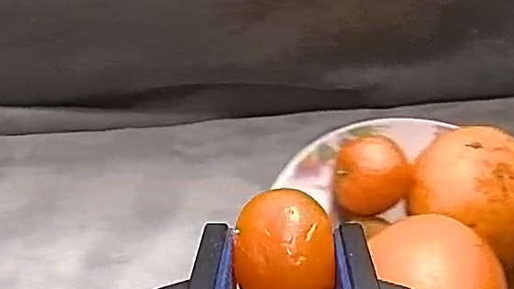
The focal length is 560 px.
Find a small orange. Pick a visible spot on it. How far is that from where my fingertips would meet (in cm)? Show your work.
Where the fingertips would meet: pixel (282, 242), depth ≈ 13.1 cm
Small orange: pixel (283, 252), depth ≈ 11.0 cm
Forward = object depth - fingertip depth = 11.0 - 13.1 = -2.1 cm
Right of the fingertips ≈ 0.0 cm
Down from the fingertips ≈ -0.3 cm
Distance = √(forward² + right² + down²) = √((-2.1)² + 0.0² + (-0.3)²) = 2.1 cm
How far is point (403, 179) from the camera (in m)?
0.248
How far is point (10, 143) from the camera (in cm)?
27.2
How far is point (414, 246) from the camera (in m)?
0.190
